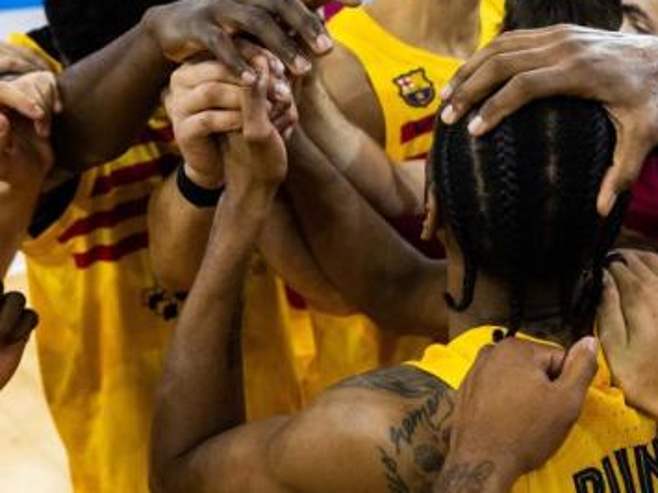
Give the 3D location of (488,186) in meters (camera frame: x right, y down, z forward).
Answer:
(0.21, -0.08, 1.62)

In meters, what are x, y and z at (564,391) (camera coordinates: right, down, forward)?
(0.28, 0.17, 1.49)

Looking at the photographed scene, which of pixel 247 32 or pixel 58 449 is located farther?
pixel 58 449

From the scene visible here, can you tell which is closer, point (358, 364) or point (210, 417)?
point (210, 417)

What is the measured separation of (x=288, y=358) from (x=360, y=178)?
66 centimetres

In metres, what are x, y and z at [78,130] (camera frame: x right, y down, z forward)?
(-0.44, -0.21, 2.23)

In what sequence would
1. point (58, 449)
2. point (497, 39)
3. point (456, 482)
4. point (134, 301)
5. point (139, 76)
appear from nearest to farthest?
1. point (456, 482)
2. point (497, 39)
3. point (139, 76)
4. point (134, 301)
5. point (58, 449)

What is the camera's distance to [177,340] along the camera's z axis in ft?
6.42

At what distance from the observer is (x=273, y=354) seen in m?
3.02

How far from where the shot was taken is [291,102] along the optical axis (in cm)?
208

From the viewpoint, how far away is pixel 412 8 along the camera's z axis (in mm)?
3519

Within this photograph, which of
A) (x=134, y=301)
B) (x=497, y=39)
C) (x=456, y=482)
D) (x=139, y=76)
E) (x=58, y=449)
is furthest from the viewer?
(x=58, y=449)

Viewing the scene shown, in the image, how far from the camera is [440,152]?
1695mm

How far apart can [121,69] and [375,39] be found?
1392 millimetres

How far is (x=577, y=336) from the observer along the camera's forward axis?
173cm

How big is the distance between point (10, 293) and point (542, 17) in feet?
4.33

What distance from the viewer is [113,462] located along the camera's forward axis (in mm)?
2963

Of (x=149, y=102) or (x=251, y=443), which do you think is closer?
(x=251, y=443)

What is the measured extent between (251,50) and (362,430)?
28.2 inches

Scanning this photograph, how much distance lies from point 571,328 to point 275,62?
2.14ft

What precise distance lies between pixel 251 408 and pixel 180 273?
1.94 ft

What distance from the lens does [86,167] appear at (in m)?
2.31

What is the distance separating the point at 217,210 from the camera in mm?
2129
